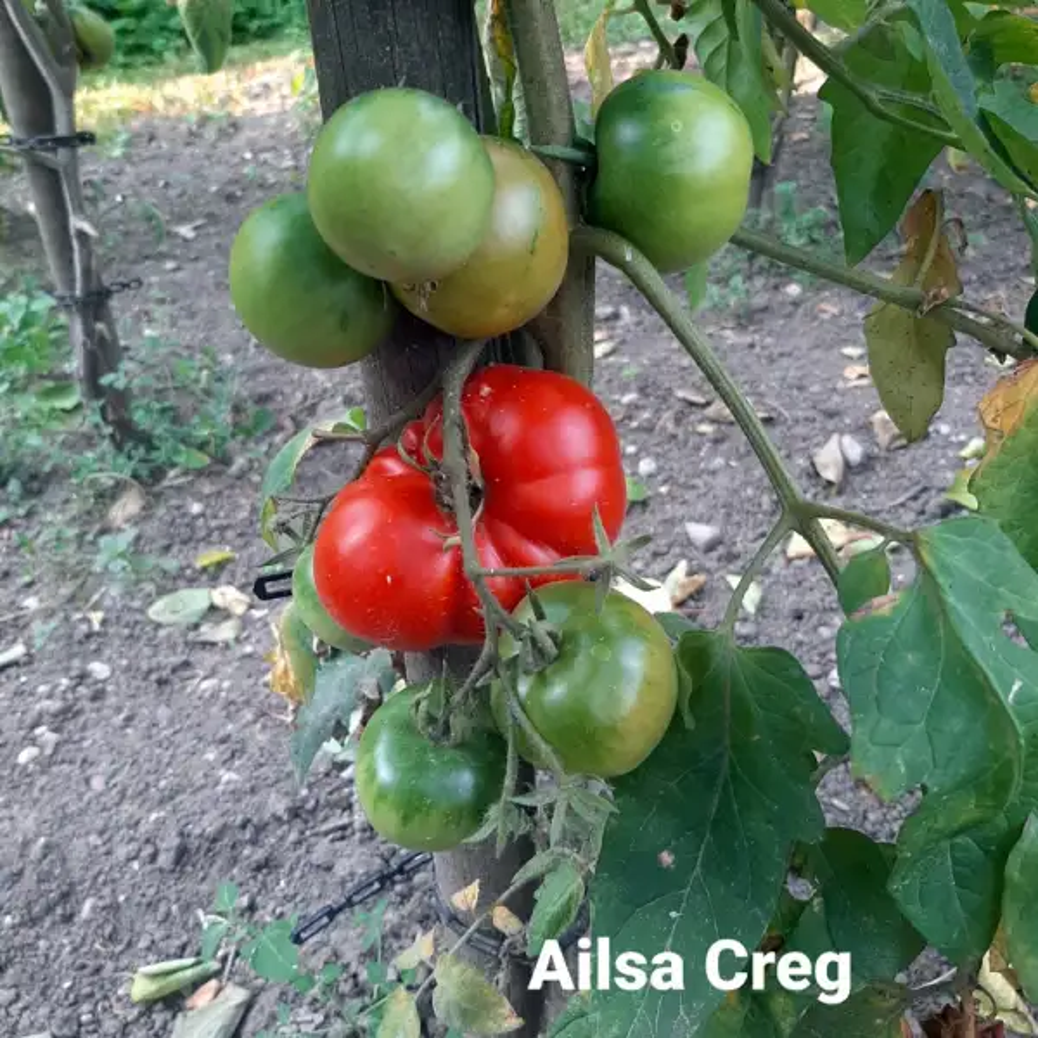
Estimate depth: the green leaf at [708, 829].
52.8 cm.
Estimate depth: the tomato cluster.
51.7 cm.
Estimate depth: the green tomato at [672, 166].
48.9 cm.
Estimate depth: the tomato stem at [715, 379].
51.1 cm.
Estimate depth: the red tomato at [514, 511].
52.5 cm.
